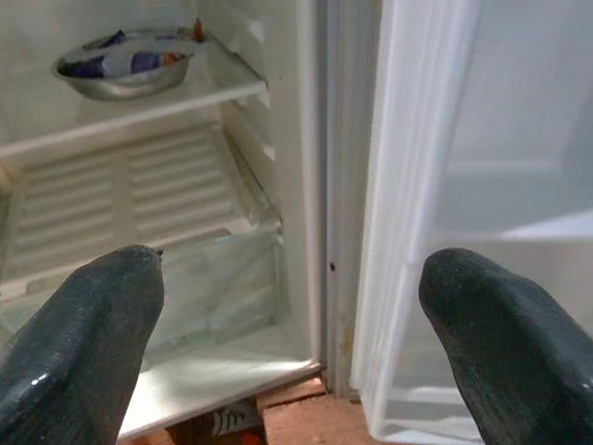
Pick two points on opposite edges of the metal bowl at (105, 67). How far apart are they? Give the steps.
Physical size ≈ 14.1 cm
Opposite edges: (56, 75), (195, 53)
Apparent size = √((195 - 56)² + (75 - 53)²) = 141 px
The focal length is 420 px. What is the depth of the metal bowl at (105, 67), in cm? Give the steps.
Depth = focal length × physical size / apparent size = 420 × 14.1 / 141 = 42.0 cm
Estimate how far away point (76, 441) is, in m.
0.063
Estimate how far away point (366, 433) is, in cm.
62.1
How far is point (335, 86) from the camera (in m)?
0.312
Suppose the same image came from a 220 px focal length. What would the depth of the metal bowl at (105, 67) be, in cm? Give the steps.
Depth = focal length × physical size / apparent size = 220 × 14.1 / 141 = 22.0 cm
